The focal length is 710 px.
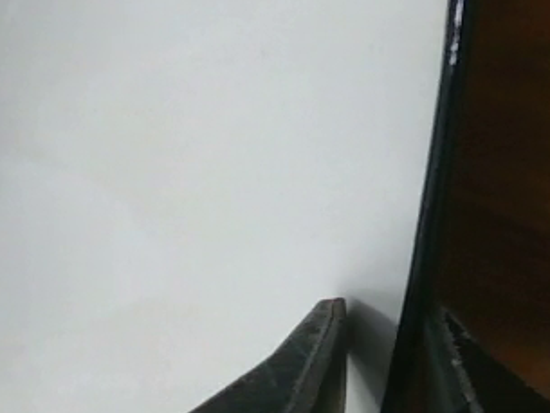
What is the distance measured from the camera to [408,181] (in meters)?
0.128

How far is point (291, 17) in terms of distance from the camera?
142 mm

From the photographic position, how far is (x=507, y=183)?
0.182 meters

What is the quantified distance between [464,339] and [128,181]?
0.109m

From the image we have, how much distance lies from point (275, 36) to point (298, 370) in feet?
0.237

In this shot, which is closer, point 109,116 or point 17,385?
point 109,116

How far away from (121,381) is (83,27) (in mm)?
96

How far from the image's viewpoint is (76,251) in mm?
217

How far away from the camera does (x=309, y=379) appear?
0.099 m

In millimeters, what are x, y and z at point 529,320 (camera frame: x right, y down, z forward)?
(68, 31, 183)

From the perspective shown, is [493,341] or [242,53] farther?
[493,341]

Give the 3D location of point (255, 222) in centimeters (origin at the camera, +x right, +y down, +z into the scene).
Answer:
(-0.4, 0.4, 15.9)

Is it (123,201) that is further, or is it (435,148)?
(123,201)

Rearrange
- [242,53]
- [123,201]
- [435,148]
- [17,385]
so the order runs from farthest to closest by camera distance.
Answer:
[17,385]
[123,201]
[242,53]
[435,148]

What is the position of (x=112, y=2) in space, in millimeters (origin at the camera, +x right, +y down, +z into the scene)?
(-39, -50, 184)

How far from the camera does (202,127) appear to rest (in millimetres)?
168

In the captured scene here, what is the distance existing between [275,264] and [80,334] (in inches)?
3.54

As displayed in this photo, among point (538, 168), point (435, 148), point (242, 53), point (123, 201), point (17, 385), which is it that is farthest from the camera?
point (17, 385)

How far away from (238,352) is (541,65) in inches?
4.02

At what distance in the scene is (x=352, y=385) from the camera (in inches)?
5.68

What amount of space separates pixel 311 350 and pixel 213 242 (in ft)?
0.213

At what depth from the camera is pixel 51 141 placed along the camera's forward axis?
0.713ft

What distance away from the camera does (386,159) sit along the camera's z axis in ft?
0.427
